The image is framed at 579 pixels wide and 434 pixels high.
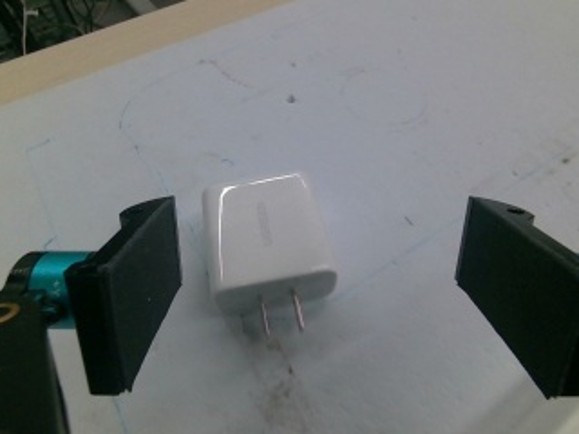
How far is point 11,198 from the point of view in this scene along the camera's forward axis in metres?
0.197

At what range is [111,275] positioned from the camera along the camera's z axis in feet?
0.229

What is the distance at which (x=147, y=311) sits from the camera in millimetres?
85

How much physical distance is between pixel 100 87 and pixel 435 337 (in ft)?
0.770

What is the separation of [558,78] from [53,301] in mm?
285

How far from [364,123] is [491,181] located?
7.2cm

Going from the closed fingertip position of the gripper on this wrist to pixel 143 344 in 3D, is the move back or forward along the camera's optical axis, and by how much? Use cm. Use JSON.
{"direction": "back", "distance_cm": 3.1}

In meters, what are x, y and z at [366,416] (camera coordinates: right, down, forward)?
(0.027, 0.072, 0.140)

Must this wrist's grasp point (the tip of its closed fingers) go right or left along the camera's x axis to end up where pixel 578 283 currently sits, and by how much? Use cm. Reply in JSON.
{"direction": "right", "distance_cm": 4.3}

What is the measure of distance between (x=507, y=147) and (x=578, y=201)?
0.043 m

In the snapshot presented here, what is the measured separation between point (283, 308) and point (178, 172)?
0.302 ft

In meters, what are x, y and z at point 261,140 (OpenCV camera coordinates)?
(-0.015, -0.042, 0.216)

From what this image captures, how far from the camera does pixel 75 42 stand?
290 mm

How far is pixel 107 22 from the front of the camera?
4.816 feet

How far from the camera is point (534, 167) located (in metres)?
0.202

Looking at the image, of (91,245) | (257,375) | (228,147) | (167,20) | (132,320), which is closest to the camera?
(132,320)

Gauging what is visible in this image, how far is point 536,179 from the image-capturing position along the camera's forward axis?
198 millimetres

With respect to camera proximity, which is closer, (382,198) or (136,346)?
(136,346)

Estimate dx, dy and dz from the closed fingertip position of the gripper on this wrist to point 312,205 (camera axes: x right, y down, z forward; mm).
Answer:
(1, -12, 43)

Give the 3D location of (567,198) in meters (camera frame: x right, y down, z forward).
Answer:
(0.135, -0.009, 0.192)

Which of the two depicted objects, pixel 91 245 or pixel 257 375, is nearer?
pixel 257 375

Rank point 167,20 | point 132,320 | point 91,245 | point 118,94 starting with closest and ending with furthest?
point 132,320 → point 91,245 → point 118,94 → point 167,20

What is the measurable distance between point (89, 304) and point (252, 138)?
159 mm

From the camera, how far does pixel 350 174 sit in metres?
0.201

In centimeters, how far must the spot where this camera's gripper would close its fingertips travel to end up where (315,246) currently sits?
3.2

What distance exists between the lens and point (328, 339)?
156 mm

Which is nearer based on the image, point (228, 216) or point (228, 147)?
point (228, 216)
